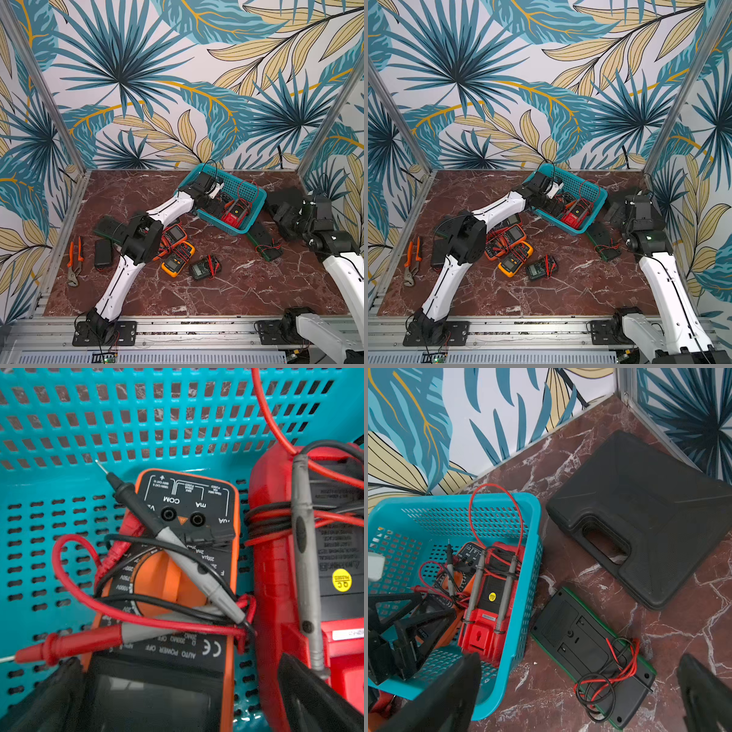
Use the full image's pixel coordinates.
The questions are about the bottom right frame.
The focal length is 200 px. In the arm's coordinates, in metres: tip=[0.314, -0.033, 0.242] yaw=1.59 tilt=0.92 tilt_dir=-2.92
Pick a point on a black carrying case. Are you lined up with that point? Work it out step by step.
Black carrying case: at (644, 515)
Going straight down, the gripper lands at: (614, 654)
Offset right in the picture ≈ 0.058 m
Offset up in the picture ≈ 0.165 m
Picture right, in the arm's axes = (cos(yaw), sin(yaw)) = (cos(1.59), sin(1.59)) = (-0.019, 1.000)
Picture up, in the arm's axes = (-sin(yaw), cos(yaw)) = (-1.000, -0.019)
Move = offset right · picture right + offset up · picture up = 0.058 · (-0.019, 1.000) + 0.165 · (-1.000, -0.019) = (-0.166, 0.055) m
New position = tip + move = (0.314, -0.033) + (-0.166, 0.055) = (0.148, 0.022) m
Distance to move = √((-0.166)² + 0.055²) = 0.175 m
Lined up (within 0.02 m)? 0.175 ≥ 0.02, so no
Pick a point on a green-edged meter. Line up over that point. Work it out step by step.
Green-edged meter: at (573, 629)
Going straight down, the gripper lands at: (614, 654)
Offset right in the picture ≈ -0.057 m
Offset up in the picture ≈ 0.029 m
Picture right, in the arm's axes = (cos(yaw), sin(yaw)) = (cos(1.59), sin(1.59)) = (-0.019, 1.000)
Picture up, in the arm's axes = (-sin(yaw), cos(yaw)) = (-1.000, -0.019)
Move = offset right · picture right + offset up · picture up = -0.057 · (-0.019, 1.000) + 0.029 · (-1.000, -0.019) = (-0.028, -0.058) m
New position = tip + move = (0.314, -0.033) + (-0.028, -0.058) = (0.286, -0.091) m
Distance to move = √((-0.028)² + (-0.058)²) = 0.064 m
Lined up to begin with (within 0.02 m)? 0.064 ≥ 0.02, so no
